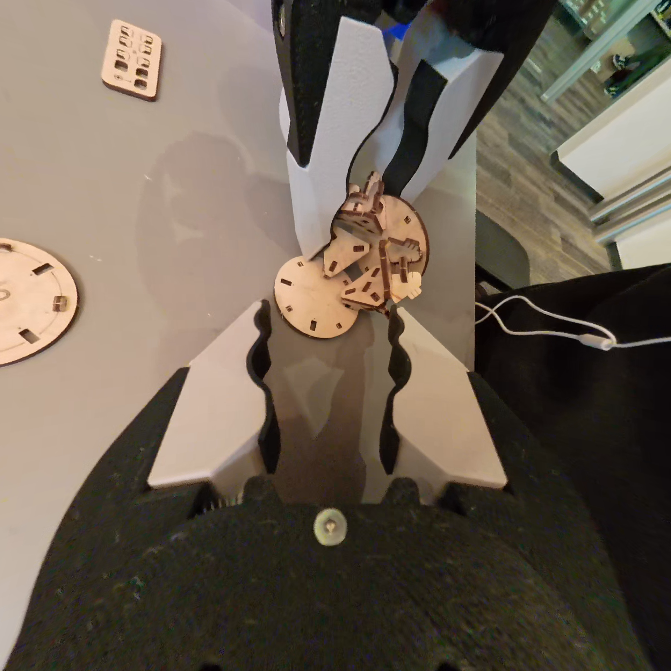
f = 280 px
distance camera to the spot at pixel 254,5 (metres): 0.231
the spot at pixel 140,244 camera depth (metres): 0.137
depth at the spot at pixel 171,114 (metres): 0.167
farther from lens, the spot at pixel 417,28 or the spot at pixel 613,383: spot at pixel 613,383
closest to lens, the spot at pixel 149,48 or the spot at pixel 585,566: spot at pixel 585,566
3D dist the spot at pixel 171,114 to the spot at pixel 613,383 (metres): 0.307
